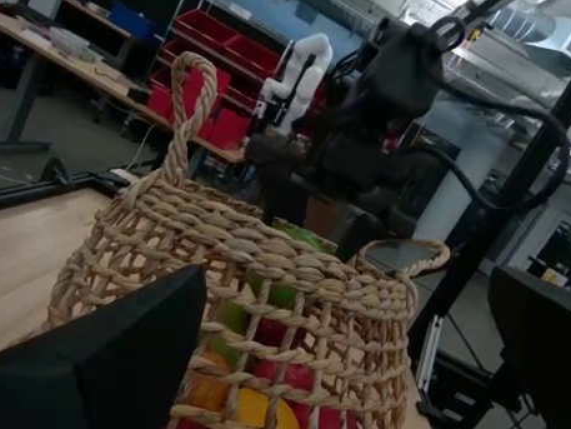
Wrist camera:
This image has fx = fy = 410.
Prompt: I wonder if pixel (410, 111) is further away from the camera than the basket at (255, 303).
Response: Yep.

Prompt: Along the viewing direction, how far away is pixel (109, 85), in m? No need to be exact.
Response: About 2.3 meters.

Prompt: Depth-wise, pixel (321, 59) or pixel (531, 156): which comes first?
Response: Pixel (531, 156).

